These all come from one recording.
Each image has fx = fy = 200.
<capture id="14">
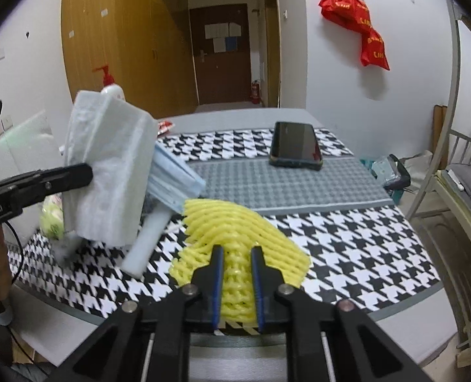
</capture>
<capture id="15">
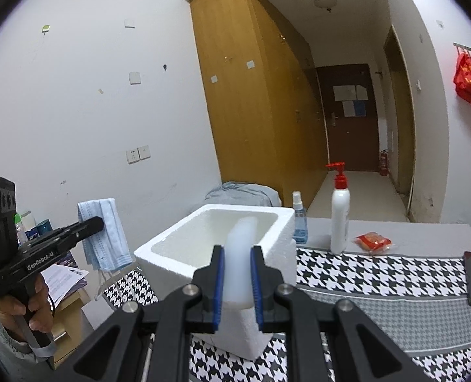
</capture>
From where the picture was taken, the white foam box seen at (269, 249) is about 207 millimeters away.
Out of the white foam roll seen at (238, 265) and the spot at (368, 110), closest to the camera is the white foam roll seen at (238, 265).
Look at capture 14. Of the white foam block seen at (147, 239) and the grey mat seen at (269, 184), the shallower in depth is the white foam block.
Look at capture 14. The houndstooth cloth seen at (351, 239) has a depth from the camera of 168 millimeters.
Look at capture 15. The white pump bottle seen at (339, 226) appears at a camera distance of 368 millimeters.
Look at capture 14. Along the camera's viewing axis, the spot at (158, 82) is 1788 millimeters out.
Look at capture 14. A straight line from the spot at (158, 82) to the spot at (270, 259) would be 2227 millimeters long.
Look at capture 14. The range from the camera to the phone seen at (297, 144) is 304 millimeters.
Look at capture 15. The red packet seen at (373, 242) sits 354 millimeters from the camera.
